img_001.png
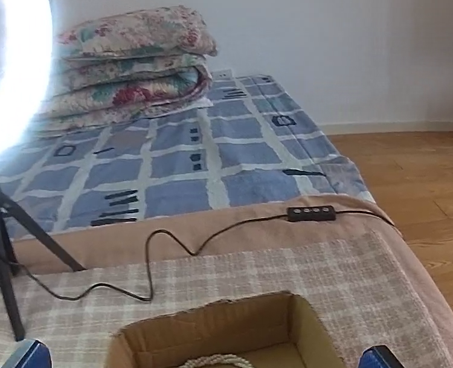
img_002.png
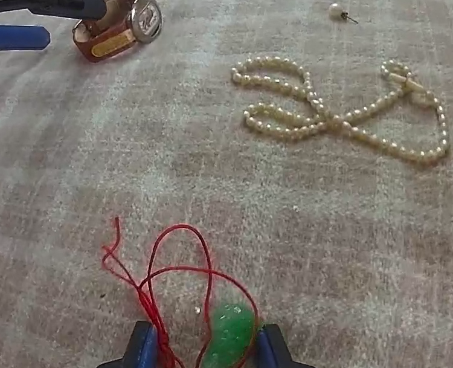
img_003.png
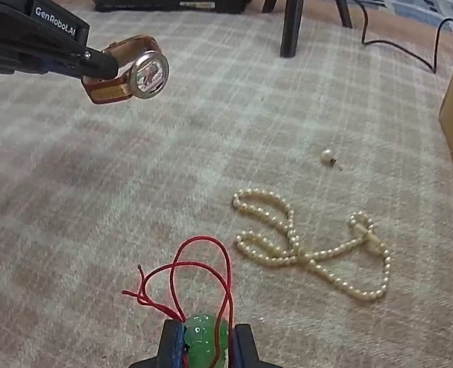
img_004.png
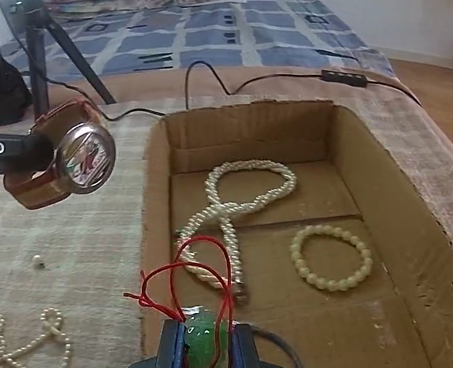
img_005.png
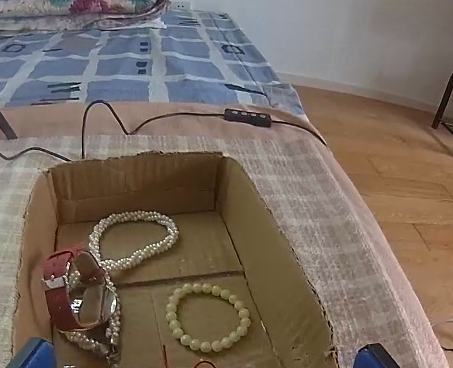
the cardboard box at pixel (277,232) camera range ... 26 cm
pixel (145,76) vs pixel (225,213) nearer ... pixel (225,213)
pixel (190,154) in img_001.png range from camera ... 81 cm
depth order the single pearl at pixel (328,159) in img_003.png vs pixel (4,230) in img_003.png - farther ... the single pearl at pixel (328,159) in img_003.png
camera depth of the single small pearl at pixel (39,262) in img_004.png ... 26 cm
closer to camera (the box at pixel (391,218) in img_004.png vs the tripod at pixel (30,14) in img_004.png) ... the box
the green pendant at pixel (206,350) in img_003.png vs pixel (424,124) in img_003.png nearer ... the green pendant at pixel (206,350) in img_003.png
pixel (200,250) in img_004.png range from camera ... 26 cm
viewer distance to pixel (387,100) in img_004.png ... 46 cm
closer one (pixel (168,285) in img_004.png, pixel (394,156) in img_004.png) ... pixel (168,285) in img_004.png
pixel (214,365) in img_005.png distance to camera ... 22 cm
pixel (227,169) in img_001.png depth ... 72 cm
